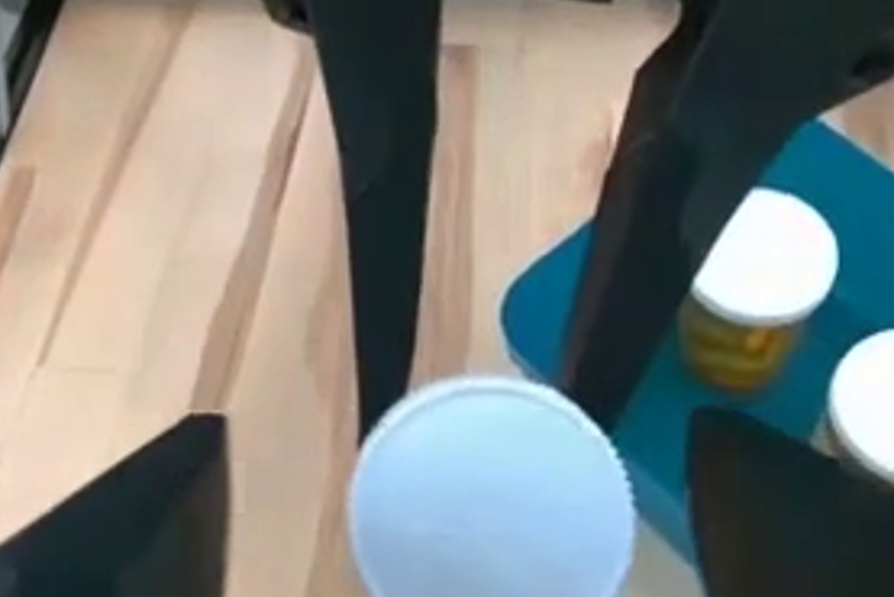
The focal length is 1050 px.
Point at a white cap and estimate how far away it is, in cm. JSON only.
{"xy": [492, 488], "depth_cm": 9.3}
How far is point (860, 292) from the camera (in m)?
0.367
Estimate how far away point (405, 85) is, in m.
0.136
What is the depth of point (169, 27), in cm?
52.2
